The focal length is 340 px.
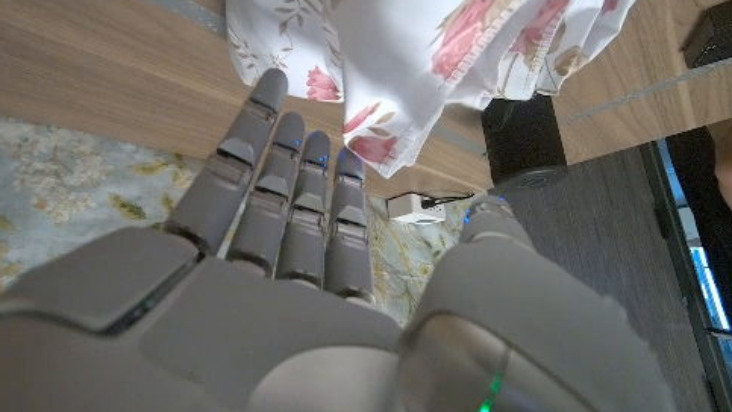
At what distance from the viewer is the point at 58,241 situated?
13.71 inches

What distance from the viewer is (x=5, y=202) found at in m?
0.32

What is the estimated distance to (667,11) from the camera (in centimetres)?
33.5

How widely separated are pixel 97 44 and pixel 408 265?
0.64 metres

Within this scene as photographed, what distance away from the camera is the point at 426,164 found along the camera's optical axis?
61.8 cm

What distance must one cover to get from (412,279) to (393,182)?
0.687 ft

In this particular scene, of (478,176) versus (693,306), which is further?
(693,306)

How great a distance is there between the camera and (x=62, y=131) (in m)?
0.38

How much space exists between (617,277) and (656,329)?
21.5 cm

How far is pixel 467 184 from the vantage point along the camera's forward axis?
742 millimetres

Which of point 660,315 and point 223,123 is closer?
point 223,123

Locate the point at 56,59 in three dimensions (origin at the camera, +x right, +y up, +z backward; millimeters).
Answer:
(-282, 123, -278)

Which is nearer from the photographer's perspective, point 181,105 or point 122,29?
point 122,29

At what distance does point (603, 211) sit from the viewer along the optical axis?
1643mm

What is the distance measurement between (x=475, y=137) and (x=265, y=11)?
40.6 cm

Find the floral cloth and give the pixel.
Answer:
[449, 12]

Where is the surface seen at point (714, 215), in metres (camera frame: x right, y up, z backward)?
(1.188, -0.031, -1.298)

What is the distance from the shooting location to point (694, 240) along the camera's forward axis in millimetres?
1460
